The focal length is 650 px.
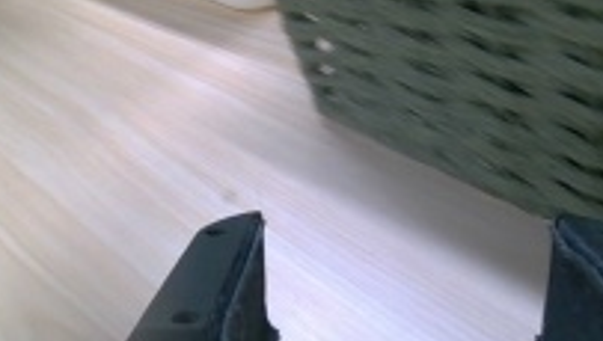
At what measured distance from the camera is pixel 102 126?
29.8 centimetres

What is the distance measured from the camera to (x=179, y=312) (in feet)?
0.251

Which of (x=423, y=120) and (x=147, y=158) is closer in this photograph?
(x=423, y=120)

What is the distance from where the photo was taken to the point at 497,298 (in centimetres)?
18.0

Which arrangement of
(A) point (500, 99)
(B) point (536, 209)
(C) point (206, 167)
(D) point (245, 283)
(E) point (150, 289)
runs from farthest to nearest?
(C) point (206, 167), (E) point (150, 289), (B) point (536, 209), (A) point (500, 99), (D) point (245, 283)

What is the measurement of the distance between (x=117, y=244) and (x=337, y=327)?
0.098 metres

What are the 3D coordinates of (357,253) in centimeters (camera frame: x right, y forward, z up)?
(1.9, 20.7, -2.7)

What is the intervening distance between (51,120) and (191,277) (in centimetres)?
25.4

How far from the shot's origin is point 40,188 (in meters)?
0.283

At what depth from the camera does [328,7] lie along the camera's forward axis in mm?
202

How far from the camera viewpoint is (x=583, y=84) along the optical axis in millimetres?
146

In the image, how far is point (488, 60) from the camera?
0.541 feet

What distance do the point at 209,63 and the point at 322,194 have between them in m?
0.106

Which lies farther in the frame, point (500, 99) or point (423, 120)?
point (423, 120)

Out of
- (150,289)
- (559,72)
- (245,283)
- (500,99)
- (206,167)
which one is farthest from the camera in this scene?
(206,167)

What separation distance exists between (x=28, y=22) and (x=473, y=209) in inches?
11.76

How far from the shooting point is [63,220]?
0.866 ft

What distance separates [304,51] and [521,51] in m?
0.094

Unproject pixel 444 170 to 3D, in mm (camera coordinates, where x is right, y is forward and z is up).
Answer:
(48, 216, 0)

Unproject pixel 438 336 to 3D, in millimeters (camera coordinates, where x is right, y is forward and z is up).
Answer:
(39, 178, -47)

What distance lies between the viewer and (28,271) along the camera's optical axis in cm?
25.2

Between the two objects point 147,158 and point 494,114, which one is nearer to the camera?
point 494,114

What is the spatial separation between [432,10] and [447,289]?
80 mm
